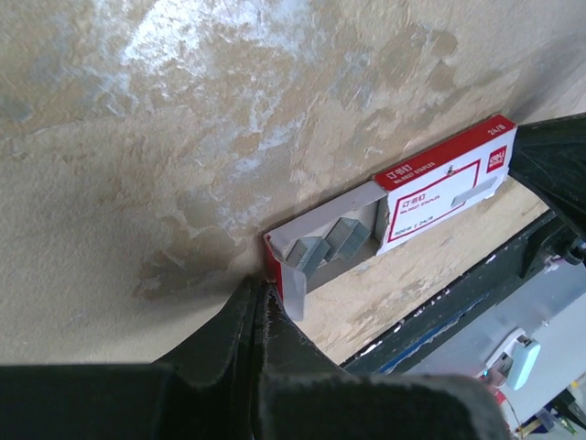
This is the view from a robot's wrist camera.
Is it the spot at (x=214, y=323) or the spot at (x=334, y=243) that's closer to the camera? spot at (x=214, y=323)
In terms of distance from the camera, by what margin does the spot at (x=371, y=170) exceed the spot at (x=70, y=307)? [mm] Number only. 37
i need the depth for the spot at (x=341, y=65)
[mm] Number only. 106
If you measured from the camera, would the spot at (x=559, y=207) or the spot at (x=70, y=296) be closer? spot at (x=70, y=296)
